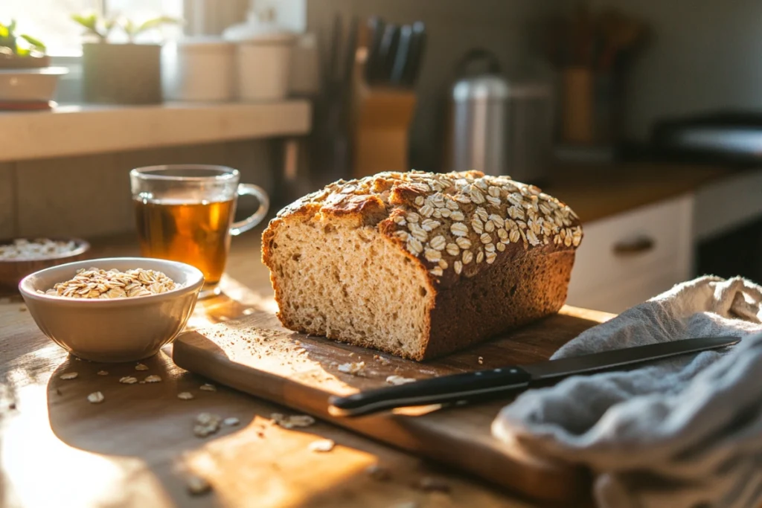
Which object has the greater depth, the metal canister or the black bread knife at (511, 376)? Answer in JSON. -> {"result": "metal canister"}
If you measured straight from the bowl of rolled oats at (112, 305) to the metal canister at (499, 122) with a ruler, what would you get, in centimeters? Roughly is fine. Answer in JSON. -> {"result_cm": 87}
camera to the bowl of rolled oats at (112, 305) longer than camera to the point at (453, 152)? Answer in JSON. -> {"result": false}
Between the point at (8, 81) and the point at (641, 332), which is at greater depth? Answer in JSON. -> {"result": "point at (8, 81)"}
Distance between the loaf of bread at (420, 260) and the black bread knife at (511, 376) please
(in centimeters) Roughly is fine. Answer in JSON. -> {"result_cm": 12}
